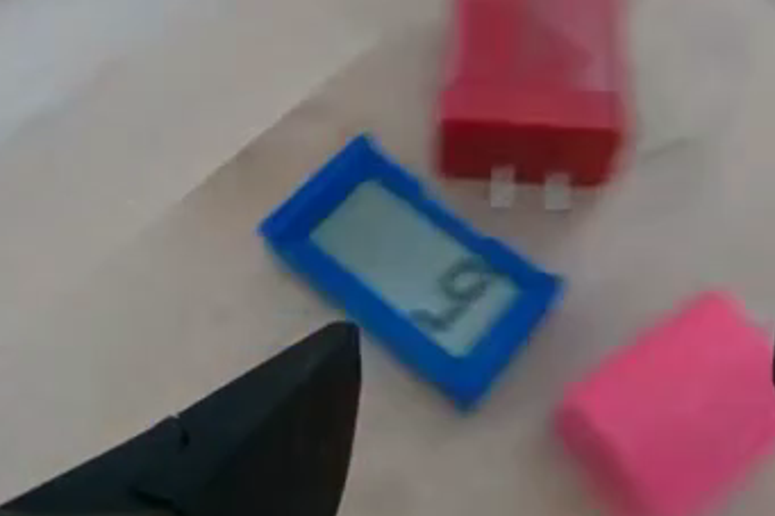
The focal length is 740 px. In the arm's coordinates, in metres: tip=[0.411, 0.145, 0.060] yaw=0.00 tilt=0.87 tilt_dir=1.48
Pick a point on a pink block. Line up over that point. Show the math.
Pink block: at (676, 412)
Going straight down, the gripper lands at: (514, 440)
Error right in the picture ~ 0.026 m
Error up in the picture ~ -0.002 m
Picture right, in the arm's axes = (cos(yaw), sin(yaw)) = (cos(0.00), sin(0.00)) = (1.000, 0.000)
Picture up, in the arm's axes = (-sin(yaw), cos(yaw)) = (0.000, 1.000)
Move = error right * picture right + error up * picture up = 0.026 * (1.000, 0.000) + (-0.002) * (0.000, 1.000) = (0.026, -0.002) m
Target = tip + move = (0.411, 0.145) + (0.026, -0.002) = (0.437, 0.143) m
Length of the move = sqrt(0.026**2 + (-0.002)**2) = 0.026 m
Lined up to begin with (within 0.02 m)? 0.026 >= 0.02, so no
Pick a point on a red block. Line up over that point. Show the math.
Red block: at (537, 60)
Going straight down, the gripper lands at: (514, 440)
Error right in the picture ~ 0.002 m
Error up in the picture ~ 0.082 m
Picture right, in the arm's axes = (cos(yaw), sin(yaw)) = (cos(0.00), sin(0.00)) = (1.000, 0.000)
Picture up, in the arm's axes = (-sin(yaw), cos(yaw)) = (0.000, 1.000)
Move = error right * picture right + error up * picture up = 0.002 * (1.000, 0.000) + 0.082 * (0.000, 1.000) = (0.002, 0.082) m
Target = tip + move = (0.411, 0.145) + (0.002, 0.082) = (0.413, 0.227) m
Length of the move = sqrt(0.002**2 + 0.082**2) = 0.082 m
Lined up to begin with (within 0.02 m)? 0.082 >= 0.02, so no
